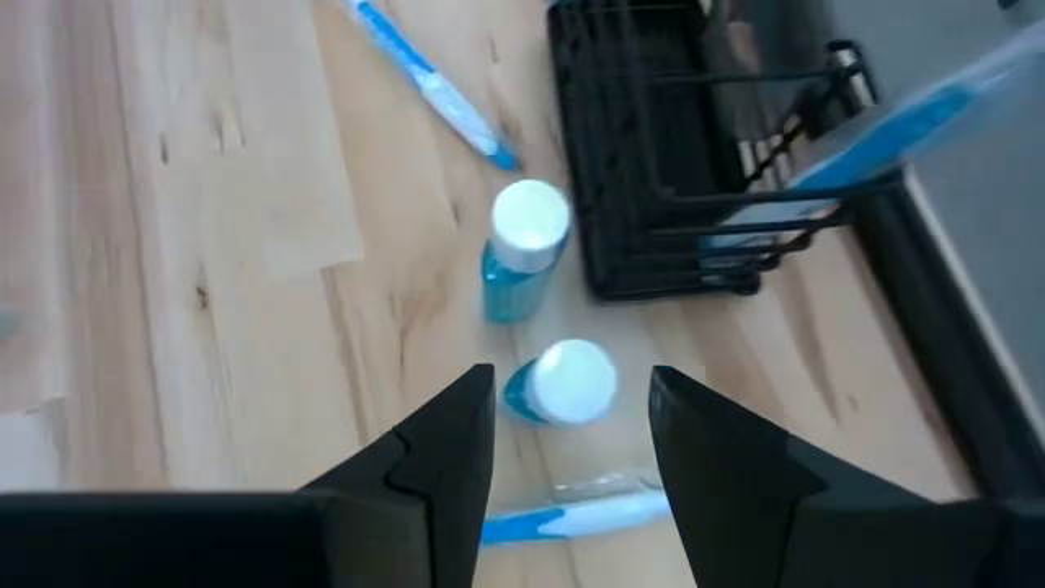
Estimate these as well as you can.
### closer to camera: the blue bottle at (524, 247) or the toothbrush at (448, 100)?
The blue bottle.

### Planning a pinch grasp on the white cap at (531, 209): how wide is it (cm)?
2.2 centimeters.

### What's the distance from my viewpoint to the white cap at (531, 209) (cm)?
15.2 centimeters.

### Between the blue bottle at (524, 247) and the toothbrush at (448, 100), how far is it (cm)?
13.6 centimeters.

